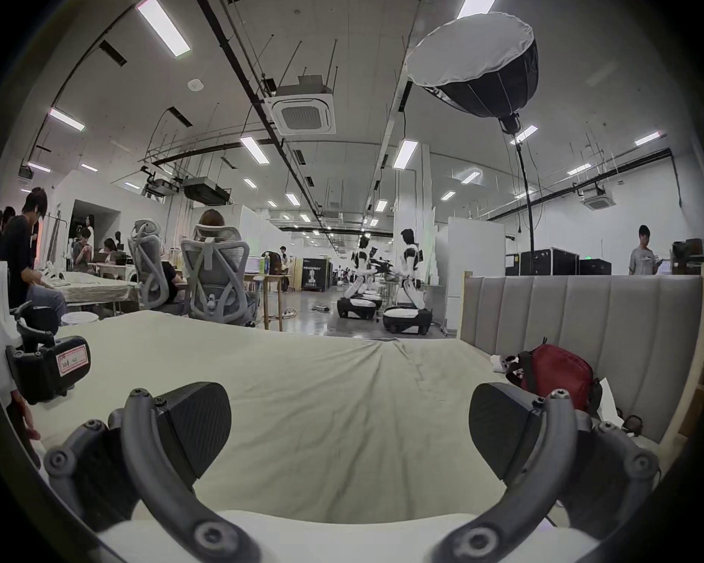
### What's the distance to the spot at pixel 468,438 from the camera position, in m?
0.322

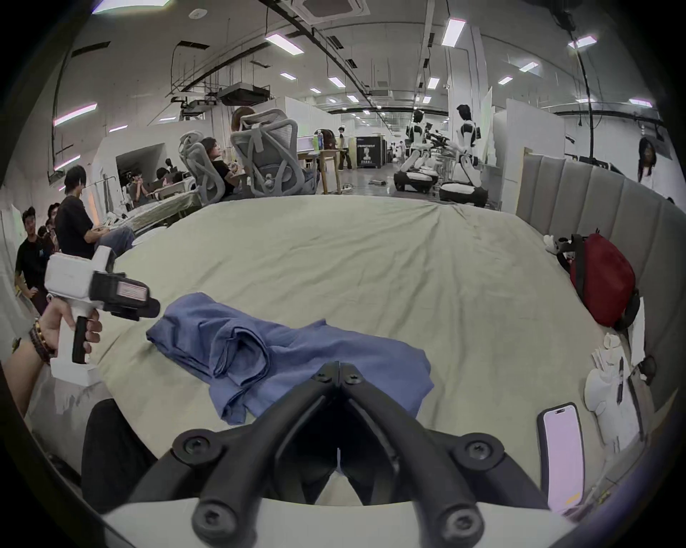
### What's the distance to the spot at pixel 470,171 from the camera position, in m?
2.271

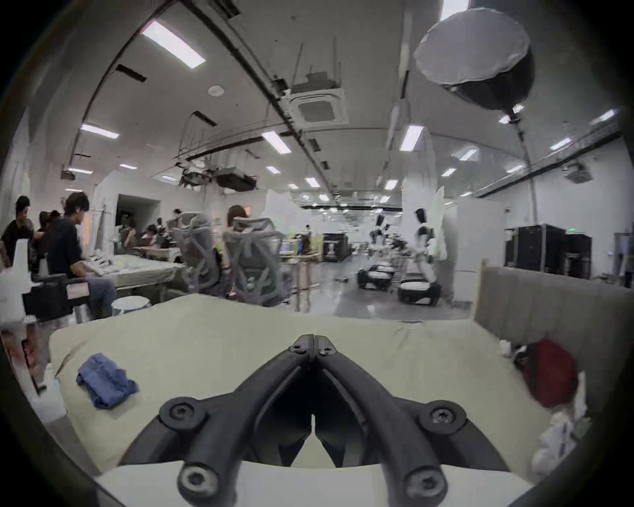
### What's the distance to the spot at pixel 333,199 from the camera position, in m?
7.745

